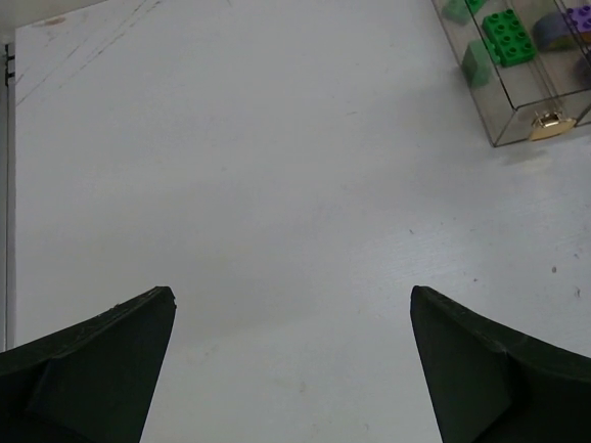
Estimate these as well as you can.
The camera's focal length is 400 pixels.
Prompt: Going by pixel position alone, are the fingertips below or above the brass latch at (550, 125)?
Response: below

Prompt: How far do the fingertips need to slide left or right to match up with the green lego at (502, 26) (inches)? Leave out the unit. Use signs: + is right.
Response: +8.7

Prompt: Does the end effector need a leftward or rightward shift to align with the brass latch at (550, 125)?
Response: right

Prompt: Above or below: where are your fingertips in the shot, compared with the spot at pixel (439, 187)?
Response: below

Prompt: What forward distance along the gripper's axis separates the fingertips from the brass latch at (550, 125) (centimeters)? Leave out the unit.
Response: 23.0

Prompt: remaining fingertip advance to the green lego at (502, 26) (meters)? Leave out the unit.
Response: 0.378

